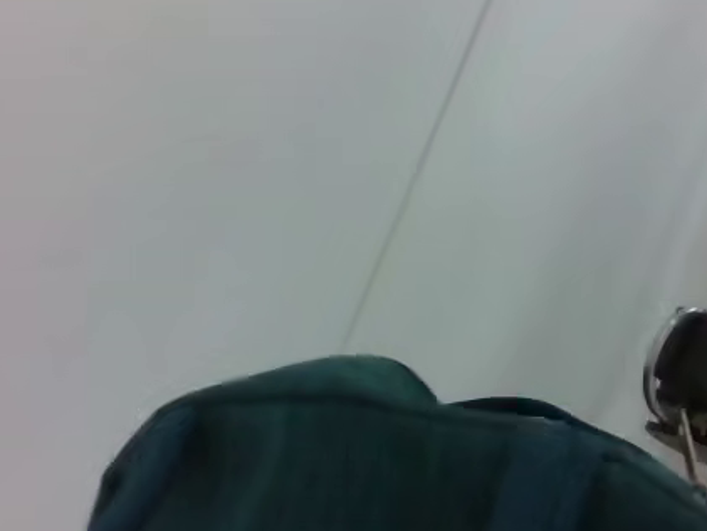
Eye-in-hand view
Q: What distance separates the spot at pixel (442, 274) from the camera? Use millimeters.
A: About 735 mm
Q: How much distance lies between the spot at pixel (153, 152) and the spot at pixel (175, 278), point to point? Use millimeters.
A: About 70 mm
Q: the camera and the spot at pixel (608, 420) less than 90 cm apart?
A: Nope
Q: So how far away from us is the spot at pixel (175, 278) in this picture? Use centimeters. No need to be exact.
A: About 51 cm
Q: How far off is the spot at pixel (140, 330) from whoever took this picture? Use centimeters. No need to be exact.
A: About 51 cm
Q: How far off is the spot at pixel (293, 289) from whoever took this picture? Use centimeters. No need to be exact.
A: About 60 cm
